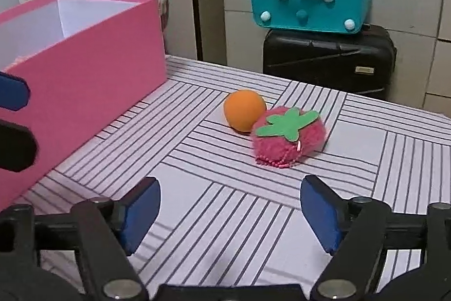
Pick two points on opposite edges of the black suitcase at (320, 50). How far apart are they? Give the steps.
Actual size ≈ 35.2 cm
Edge pixels: (264, 38), (395, 66)
Size in the image = √((395 − 264)² + (66 − 38)²) = 134 px
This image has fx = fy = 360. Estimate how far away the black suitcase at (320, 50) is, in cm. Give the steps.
Distance = focal length × actual size ÷ size in the image = 360 × 35.2 ÷ 134 = 94.6 cm
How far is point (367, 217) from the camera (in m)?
0.09
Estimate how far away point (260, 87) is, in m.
0.43
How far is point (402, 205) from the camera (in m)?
0.26
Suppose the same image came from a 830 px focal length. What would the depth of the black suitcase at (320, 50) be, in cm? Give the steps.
Distance = focal length × actual size ÷ size in the image = 830 × 35.2 ÷ 134 = 218.0 cm
